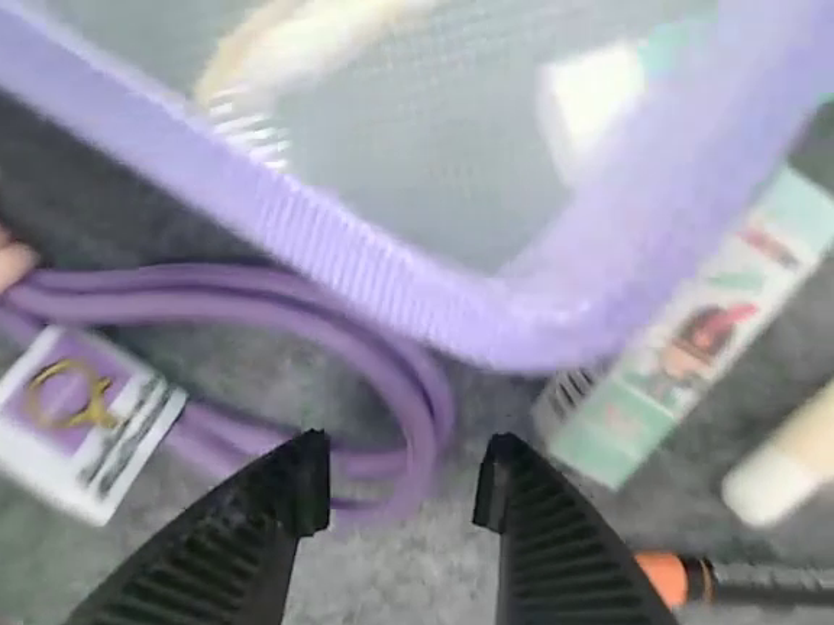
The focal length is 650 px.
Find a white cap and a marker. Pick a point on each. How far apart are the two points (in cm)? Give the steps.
White cap: pixel (771, 483), depth ≈ 12.8 cm
Marker: pixel (684, 579), depth ≈ 13.6 cm
Gap in the image plane ≈ 2.5 cm
Depth gap = 13.6 - 12.8 = 0.8 cm
Distance = sqrt(gap in the image plane^2 + depth gap^2) = sqrt(2.5^2 + 0.8^2) = 2.6 cm
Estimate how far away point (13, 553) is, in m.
0.146
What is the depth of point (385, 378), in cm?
12.8
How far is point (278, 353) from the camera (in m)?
0.130
